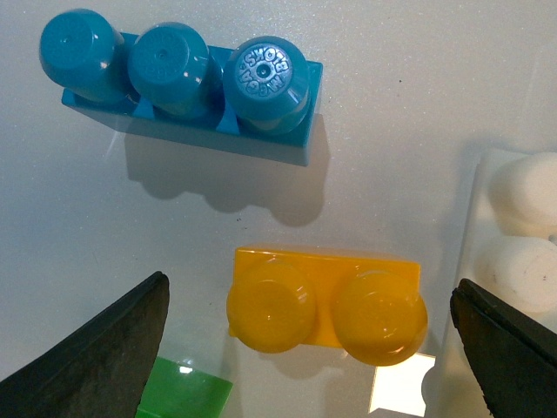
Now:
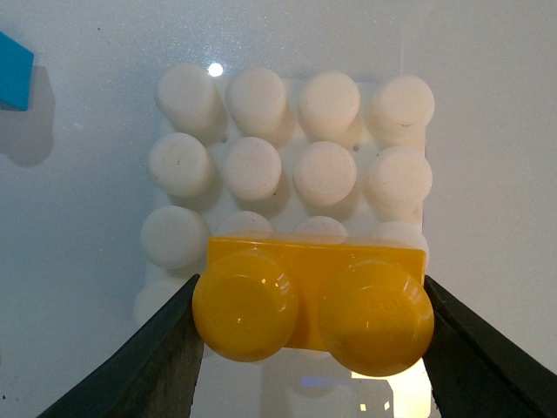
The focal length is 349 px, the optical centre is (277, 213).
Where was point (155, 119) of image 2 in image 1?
[450, 195]
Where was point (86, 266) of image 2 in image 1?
hidden
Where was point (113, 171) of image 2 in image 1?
[395, 248]
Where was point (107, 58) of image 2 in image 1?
[397, 115]
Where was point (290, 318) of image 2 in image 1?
moved
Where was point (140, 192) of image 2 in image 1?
[426, 278]
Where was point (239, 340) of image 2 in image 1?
moved
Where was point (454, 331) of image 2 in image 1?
on the gripper
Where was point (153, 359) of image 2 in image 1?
on the gripper
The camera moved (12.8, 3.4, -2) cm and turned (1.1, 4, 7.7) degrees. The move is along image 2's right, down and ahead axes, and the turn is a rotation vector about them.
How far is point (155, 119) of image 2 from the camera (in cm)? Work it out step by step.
Same point in image 1: (450, 195)
Lens distortion: small
Without the rotation = (450, 195) rotated by (-1.1, -4, -7.7) degrees = (417, 181)
Shift in x = 417 - 155 = 262 px
Pixels from centre = 417 - 277 = 140 px
Depth = (focal length * move right - pixels from centre * move ahead) / shift = (349 * 12.8 - 140 * (-2)) / 262 = (4467.2 - (-280)) / 262 = 4747.2 / 262 = 18.1 cm
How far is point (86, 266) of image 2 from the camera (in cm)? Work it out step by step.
Same point in image 1: hidden, so can't triangulate
Depth by eye ≈ 17.4 cm
